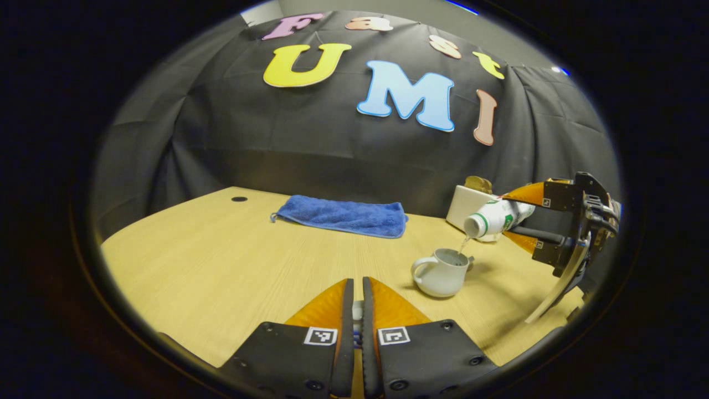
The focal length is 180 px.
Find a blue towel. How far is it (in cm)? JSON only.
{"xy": [370, 219], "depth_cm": 48.1}
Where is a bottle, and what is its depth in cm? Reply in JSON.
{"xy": [501, 214], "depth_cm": 23.1}
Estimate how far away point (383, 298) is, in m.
0.093
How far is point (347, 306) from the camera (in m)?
0.083
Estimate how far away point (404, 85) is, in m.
0.551
